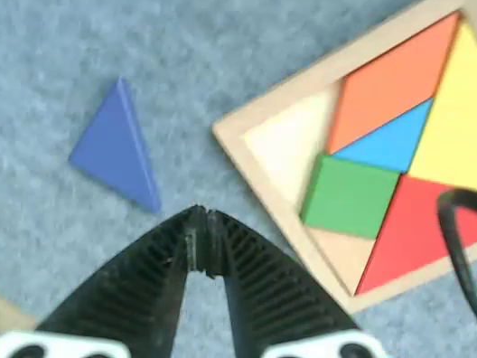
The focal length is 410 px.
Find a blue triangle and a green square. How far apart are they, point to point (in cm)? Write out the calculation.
Blue triangle: pixel (388, 147), depth ≈ 17.4 cm
Green square: pixel (348, 195), depth ≈ 18.1 cm
Gap across the image ≈ 2.6 cm
Depth gap = 18.1 - 17.4 = 0.7 cm
Total distance = √(gap across the image² + depth gap²) = √(2.6² + 0.7²) = 2.7 cm
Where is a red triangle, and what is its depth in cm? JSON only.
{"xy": [410, 240], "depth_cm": 18.8}
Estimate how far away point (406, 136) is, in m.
0.172
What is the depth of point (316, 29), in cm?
16.9
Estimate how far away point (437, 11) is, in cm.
15.7
